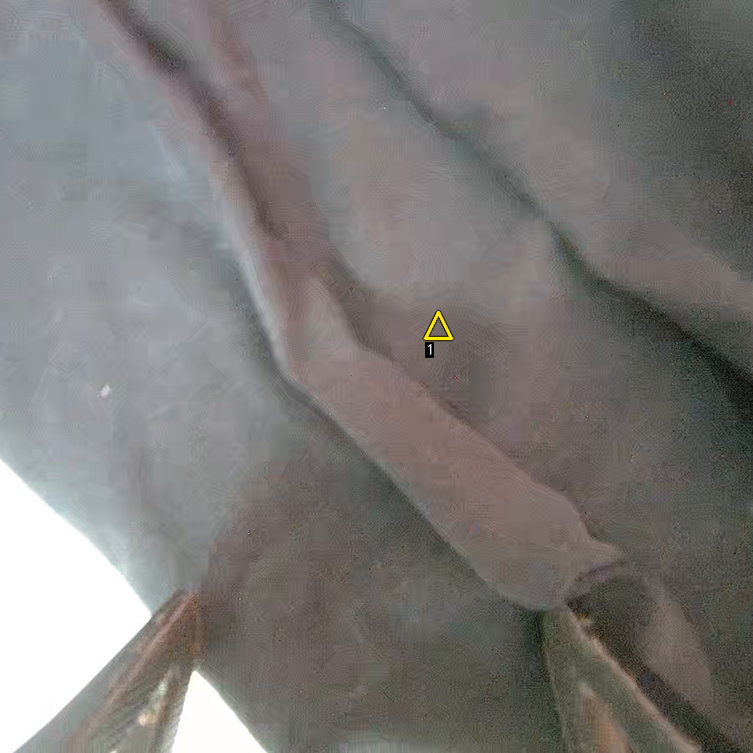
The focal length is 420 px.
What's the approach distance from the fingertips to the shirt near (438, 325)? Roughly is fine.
1 inch

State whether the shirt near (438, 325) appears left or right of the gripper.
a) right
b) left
a) right

